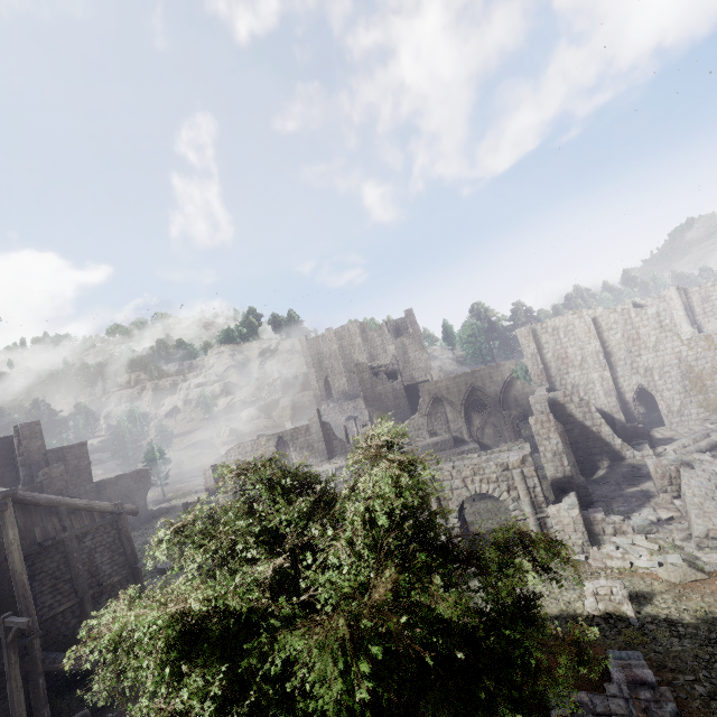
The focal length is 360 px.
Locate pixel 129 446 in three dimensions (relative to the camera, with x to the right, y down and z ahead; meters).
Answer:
(-40.66, 15.61, 63.62)

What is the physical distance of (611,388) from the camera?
32031 millimetres

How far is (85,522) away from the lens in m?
17.9

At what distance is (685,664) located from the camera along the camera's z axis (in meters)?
9.88

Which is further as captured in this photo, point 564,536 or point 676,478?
point 676,478

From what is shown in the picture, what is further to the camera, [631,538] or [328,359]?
[328,359]

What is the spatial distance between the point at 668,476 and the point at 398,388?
1314 inches

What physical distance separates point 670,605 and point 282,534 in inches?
544

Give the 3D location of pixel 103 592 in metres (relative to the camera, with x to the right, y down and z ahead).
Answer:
(-12.47, 11.43, 17.55)

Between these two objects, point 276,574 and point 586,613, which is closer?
point 276,574

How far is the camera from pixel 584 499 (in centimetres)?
2048

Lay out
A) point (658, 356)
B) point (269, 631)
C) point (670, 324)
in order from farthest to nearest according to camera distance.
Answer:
point (670, 324), point (658, 356), point (269, 631)

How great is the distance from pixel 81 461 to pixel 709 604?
48.9m

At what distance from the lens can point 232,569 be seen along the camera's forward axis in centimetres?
780

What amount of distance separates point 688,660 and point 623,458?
1655 centimetres

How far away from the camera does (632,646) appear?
10.9 metres

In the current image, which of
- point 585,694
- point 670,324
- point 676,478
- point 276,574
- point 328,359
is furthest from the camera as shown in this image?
point 328,359

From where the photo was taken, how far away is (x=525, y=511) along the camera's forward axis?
1764 cm

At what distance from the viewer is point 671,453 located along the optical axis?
2309 centimetres

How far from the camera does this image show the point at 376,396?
50562 millimetres

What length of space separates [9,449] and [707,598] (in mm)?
46513

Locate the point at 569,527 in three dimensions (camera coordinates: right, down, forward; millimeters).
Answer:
(9812, 7834, 16656)

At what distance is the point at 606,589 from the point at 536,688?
10.1 meters
